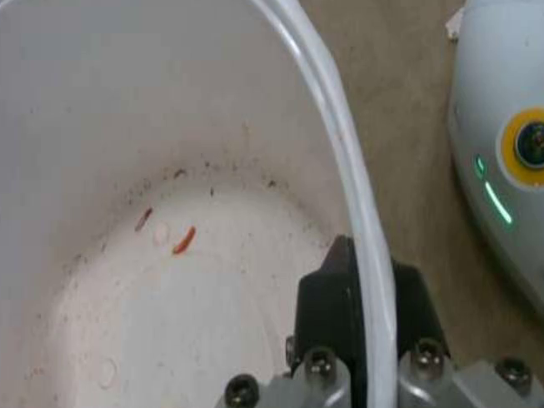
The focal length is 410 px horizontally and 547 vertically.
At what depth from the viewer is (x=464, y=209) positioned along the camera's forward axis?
28.64 inches

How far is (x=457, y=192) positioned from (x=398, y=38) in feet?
0.970

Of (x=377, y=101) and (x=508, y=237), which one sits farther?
(x=377, y=101)

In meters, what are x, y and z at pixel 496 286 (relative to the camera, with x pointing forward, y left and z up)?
(0.674, -0.401, -0.111)

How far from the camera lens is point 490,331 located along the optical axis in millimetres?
662

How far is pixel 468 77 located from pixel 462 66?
2.0cm

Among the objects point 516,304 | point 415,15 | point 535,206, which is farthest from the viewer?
point 415,15

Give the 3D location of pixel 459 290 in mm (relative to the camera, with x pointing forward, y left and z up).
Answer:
(699, -342, -118)

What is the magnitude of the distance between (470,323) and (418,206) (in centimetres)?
18.9

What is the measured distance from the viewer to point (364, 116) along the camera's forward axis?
853mm

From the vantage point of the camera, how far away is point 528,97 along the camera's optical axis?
0.507 m

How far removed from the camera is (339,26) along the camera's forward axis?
93.6 cm

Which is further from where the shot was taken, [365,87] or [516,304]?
[365,87]

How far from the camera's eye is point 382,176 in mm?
808

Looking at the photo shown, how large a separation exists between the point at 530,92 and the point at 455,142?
139 millimetres

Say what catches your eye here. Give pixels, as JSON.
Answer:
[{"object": "white container", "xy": [130, 202]}]

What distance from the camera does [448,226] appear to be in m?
0.733

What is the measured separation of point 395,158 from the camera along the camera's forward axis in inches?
31.72
